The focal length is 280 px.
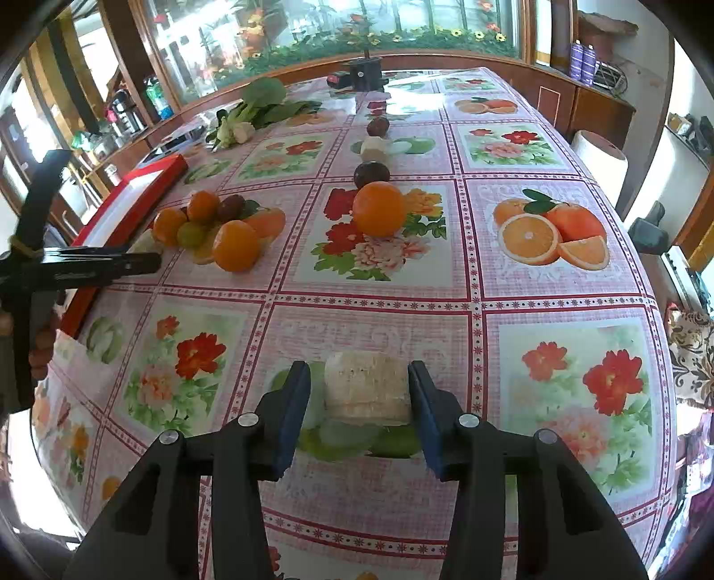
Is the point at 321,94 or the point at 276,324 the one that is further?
the point at 321,94

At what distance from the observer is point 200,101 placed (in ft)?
3.303

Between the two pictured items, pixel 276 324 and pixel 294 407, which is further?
pixel 276 324

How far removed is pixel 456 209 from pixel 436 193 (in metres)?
0.024

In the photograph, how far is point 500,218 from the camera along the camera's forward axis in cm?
16.3

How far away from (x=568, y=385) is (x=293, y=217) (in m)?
0.215

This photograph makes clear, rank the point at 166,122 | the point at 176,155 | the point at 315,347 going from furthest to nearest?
the point at 166,122
the point at 176,155
the point at 315,347

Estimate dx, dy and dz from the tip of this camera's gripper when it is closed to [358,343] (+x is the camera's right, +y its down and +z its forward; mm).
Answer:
(1, -13, 12)

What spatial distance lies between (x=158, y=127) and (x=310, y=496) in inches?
69.06

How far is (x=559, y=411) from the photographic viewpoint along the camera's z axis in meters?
0.093

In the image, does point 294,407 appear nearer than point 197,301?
Yes

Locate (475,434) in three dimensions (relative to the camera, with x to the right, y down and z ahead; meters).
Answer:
(0.035, 0.040, 0.068)

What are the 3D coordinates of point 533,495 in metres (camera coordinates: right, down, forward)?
(0.047, 0.052, 0.046)

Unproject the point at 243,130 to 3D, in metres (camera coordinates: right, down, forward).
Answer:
(-0.156, -0.235, 0.311)

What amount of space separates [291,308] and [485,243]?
12.6 cm

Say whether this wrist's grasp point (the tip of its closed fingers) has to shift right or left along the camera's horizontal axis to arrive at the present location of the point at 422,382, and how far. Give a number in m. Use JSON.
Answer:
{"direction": "right", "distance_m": 0.024}

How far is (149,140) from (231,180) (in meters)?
1.481

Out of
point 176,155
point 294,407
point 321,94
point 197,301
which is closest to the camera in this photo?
point 294,407

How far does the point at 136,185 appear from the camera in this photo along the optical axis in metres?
0.362

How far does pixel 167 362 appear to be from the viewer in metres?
0.153

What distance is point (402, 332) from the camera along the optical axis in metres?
0.139

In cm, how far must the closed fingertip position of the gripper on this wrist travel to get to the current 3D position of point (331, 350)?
2.0

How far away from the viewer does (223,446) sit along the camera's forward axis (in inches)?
2.46

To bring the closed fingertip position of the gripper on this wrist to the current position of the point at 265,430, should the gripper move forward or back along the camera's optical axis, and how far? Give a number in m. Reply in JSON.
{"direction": "back", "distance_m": 0.055}

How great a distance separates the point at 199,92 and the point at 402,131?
1.468 metres

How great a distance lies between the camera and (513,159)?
0.195m

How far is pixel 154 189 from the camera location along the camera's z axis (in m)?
0.273
